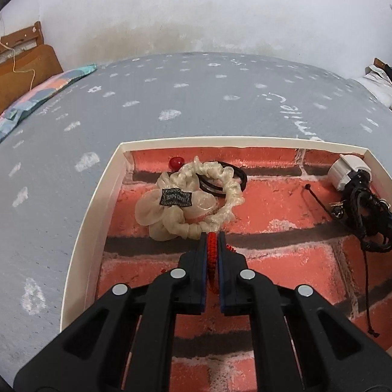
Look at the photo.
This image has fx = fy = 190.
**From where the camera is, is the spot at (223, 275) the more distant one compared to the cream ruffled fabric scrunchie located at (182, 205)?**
Nope.

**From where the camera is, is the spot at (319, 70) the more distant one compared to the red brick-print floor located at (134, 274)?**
Yep.

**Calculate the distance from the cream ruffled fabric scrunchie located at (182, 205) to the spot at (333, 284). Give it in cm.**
14.0 cm.

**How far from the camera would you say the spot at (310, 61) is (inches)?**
34.9 in.

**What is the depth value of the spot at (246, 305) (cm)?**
6.0 cm.

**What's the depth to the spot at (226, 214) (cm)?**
14.1 cm.

